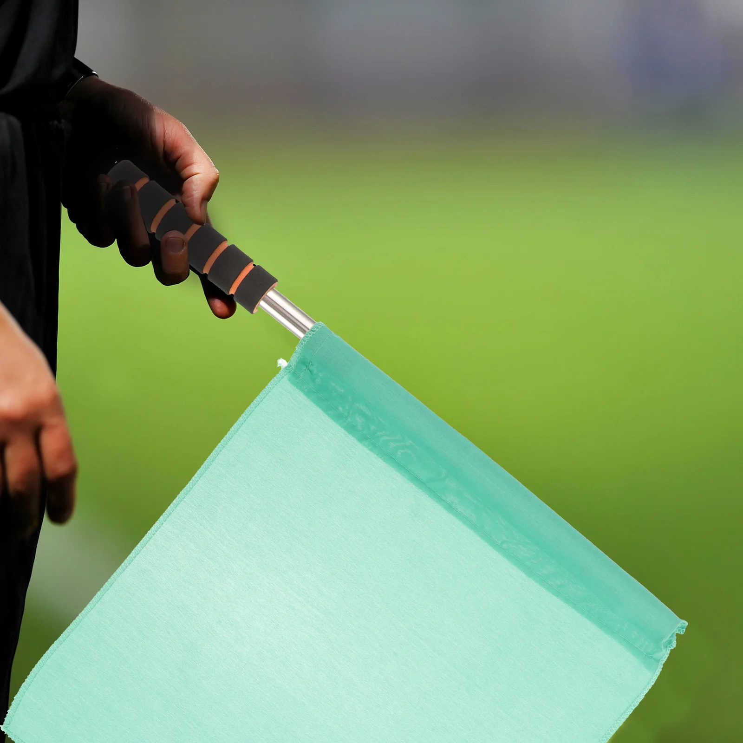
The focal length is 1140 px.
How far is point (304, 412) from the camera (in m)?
0.640
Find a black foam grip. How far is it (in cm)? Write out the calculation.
Location: (198, 240)
Opposite edges: (114, 166), (262, 298)
Span in pixels = √((262 − 114)² + (298 − 166)²) = 198 px
True span ≈ 11.9 cm
Distance from the camera = focal length × true span / span in pixels = 1140 × 11.9 / 198 = 68.5 cm
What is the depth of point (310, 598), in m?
0.639
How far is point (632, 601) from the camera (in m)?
0.650
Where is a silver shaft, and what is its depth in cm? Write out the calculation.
Location: (286, 313)
Opposite edges: (264, 296), (308, 330)
Span in pixels = √((308 − 264)² + (330 − 296)²) = 56 px
True span ≈ 3.2 cm
Distance from the camera = focal length × true span / span in pixels = 1140 × 3.2 / 56 = 65.1 cm
